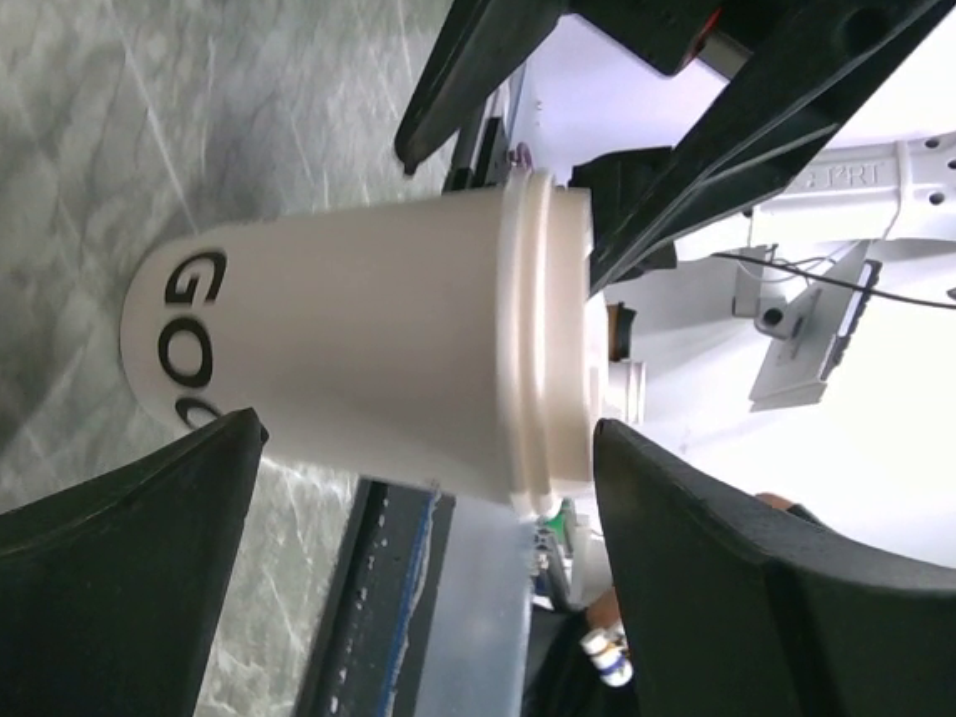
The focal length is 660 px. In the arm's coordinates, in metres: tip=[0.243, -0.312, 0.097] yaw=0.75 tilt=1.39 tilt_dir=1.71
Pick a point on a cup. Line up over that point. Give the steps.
Cup: at (415, 343)
Spot straight below the gripper: (407, 429)
Gap right in the image ~ -0.011 m
Gap up in the image ~ 0.019 m
Image right, in the arm's axes = (cos(yaw), sin(yaw)) = (cos(0.75), sin(0.75)) = (0.732, 0.682)
Image up, in the arm's axes = (-sin(yaw), cos(yaw)) = (-0.682, 0.732)
Move = gap right * image right + gap up * image up = -0.011 * (0.732, 0.682) + 0.019 * (-0.682, 0.732) = (-0.021, 0.006) m
Target = tip + move = (0.243, -0.312) + (-0.021, 0.006) = (0.222, -0.306) m
Distance to move = sqrt((-0.021)**2 + 0.006**2) = 0.022 m
Lined up before the move (within 0.02 m)? 0.022 >= 0.02, so no
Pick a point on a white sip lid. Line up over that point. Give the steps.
White sip lid: at (554, 335)
Spot straight below the gripper: (407, 429)
Gap right in the image ~ -0.008 m, after correcting for the viewing angle (in raw pixels, the point is right of the landing spot)
Gap up in the image ~ 0.020 m
Image right, in the arm's axes = (cos(yaw), sin(yaw)) = (cos(0.75), sin(0.75)) = (0.732, 0.682)
Image up, in the arm's axes = (-sin(yaw), cos(yaw)) = (-0.682, 0.732)
Move = gap right * image right + gap up * image up = -0.008 * (0.732, 0.682) + 0.020 * (-0.682, 0.732) = (-0.019, 0.009) m
Target = tip + move = (0.243, -0.312) + (-0.019, 0.009) = (0.224, -0.303) m
Distance to move = sqrt((-0.019)**2 + 0.009**2) = 0.021 m
Lined up before the move (within 0.02 m)? 0.021 >= 0.02, so no
